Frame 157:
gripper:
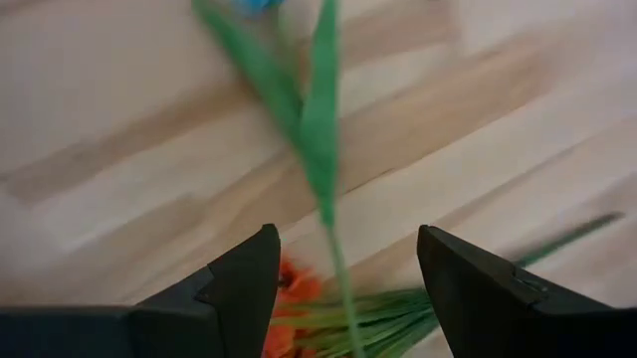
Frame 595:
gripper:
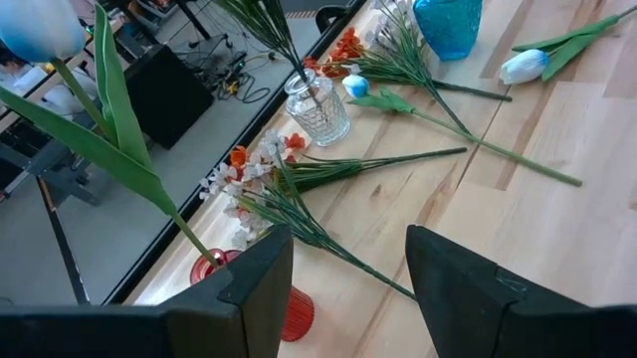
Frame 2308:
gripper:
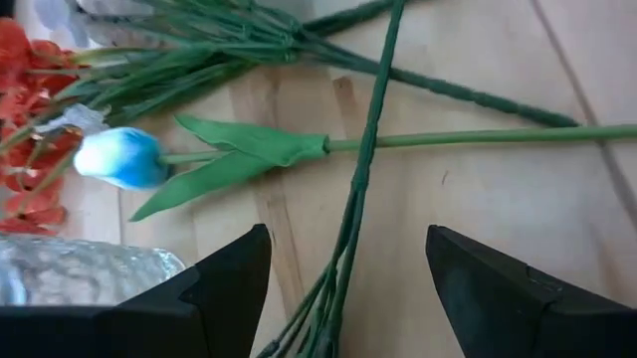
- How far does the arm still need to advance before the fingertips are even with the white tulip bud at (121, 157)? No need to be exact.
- 0.06 meters
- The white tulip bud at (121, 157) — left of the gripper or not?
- Yes
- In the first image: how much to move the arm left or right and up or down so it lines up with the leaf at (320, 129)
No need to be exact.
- 0.01 meters left / 0.02 meters up
